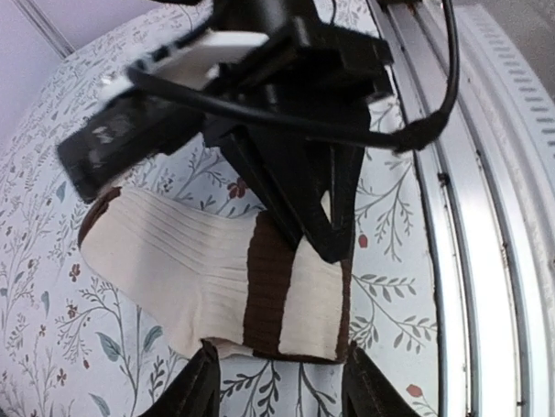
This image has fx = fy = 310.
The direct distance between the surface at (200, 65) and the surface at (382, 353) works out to 15.8 cm.
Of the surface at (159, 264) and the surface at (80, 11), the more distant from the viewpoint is the surface at (80, 11).
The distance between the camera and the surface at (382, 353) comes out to 14.1 cm.
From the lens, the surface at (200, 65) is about 11.6 cm away.
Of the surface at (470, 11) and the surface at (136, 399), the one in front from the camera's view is the surface at (136, 399).
